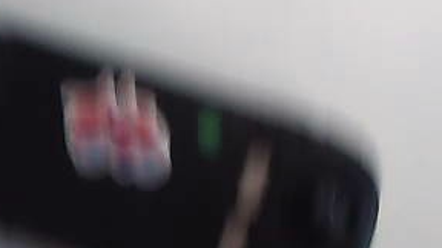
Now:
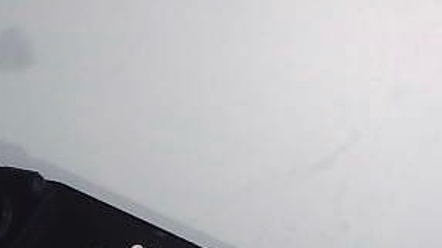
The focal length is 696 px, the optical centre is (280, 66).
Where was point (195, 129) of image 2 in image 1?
out of view
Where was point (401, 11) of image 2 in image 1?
out of view
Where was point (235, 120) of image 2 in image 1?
out of view
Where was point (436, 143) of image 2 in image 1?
out of view
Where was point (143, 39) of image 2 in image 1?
out of view
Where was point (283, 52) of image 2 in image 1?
out of view
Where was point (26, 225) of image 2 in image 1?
out of view
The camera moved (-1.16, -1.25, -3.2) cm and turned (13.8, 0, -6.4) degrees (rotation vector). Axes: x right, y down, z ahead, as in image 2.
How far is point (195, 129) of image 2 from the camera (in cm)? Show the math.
In image 1: out of view, so can't triangulate
Depth ≈ 37.0 cm
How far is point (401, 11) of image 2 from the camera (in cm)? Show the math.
In image 1: out of view, so can't triangulate
Depth ≈ 39.5 cm
